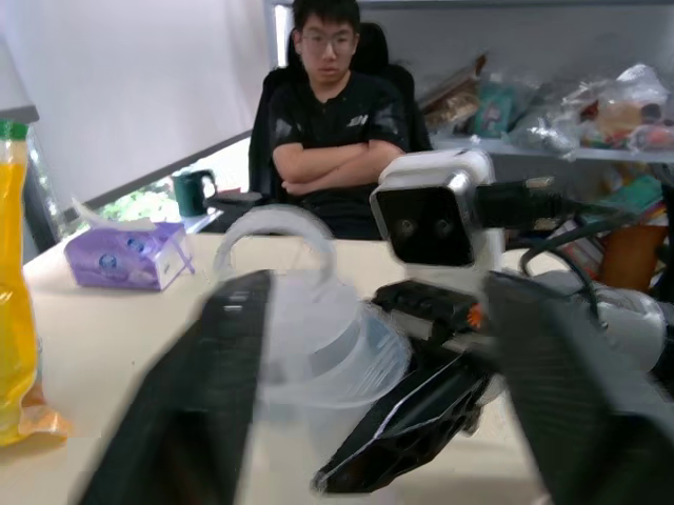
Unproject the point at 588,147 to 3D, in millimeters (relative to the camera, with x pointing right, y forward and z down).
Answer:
(831, 1343, -358)

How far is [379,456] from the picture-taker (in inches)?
4.34

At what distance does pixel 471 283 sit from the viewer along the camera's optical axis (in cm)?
18.5

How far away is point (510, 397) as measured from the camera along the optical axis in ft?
0.287

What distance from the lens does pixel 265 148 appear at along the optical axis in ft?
4.164

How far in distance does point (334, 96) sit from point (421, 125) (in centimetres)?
30.3

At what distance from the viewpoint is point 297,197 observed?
1160 millimetres

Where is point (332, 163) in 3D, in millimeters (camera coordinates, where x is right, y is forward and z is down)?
(-6, 1090, -244)

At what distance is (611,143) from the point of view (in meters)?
1.314

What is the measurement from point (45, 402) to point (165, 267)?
0.691 ft

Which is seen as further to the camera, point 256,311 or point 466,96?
point 466,96

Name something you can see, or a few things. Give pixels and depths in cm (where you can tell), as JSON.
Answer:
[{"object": "black office chair", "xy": [260, 133], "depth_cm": 127.9}, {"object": "pale wall", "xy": [138, 74]}, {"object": "person", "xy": [335, 117], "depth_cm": 112.9}]

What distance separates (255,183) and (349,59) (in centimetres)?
47.2

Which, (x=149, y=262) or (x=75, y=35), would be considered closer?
(x=149, y=262)

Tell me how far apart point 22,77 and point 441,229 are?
100.8 centimetres

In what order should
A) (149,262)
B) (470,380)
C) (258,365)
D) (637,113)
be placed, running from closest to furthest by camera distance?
1. (258,365)
2. (470,380)
3. (149,262)
4. (637,113)

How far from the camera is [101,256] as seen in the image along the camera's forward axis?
514 millimetres

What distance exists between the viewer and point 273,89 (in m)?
1.233
